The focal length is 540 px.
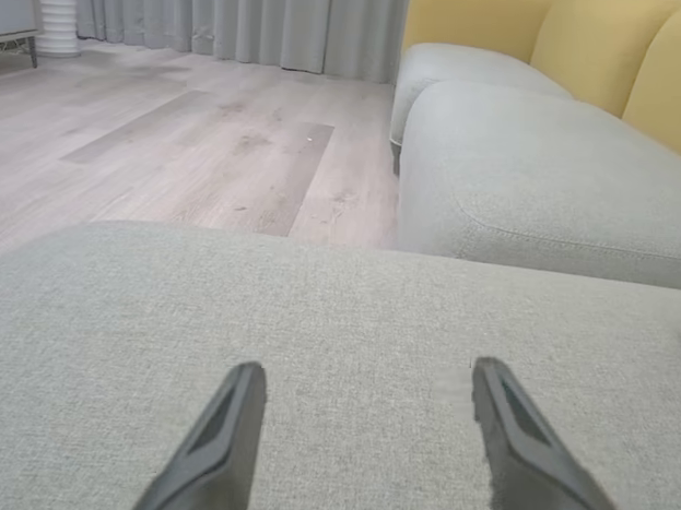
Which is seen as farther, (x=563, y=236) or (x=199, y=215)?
(x=199, y=215)

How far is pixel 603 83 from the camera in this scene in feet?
5.57

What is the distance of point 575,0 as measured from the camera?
7.317ft

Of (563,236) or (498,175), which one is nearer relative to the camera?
(563,236)

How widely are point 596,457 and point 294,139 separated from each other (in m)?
2.02

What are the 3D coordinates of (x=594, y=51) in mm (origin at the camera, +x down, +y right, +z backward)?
(-676, 847, -1836)

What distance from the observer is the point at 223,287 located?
368mm

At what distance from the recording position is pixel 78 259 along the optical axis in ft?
1.30

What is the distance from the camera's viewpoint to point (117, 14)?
3.73 metres

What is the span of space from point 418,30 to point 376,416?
2.84 meters

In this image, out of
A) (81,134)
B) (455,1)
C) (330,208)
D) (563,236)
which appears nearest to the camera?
(563,236)

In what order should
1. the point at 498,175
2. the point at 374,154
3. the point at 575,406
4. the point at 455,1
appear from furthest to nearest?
the point at 455,1
the point at 374,154
the point at 498,175
the point at 575,406

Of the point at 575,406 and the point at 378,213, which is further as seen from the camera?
the point at 378,213

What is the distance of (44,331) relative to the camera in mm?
308

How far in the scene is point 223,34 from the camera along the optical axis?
146.36 inches

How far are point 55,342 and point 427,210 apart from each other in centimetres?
59.7

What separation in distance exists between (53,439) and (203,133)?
6.437 ft

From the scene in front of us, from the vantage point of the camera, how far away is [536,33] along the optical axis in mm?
2660

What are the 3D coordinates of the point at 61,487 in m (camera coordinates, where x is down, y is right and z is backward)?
(0.095, -0.114, -0.210)

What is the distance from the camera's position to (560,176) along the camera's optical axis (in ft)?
2.53

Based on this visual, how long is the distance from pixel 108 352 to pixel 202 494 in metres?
0.24

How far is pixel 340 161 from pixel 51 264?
163.7 cm

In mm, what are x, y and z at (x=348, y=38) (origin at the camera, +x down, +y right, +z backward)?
(-1385, 56, -3668)
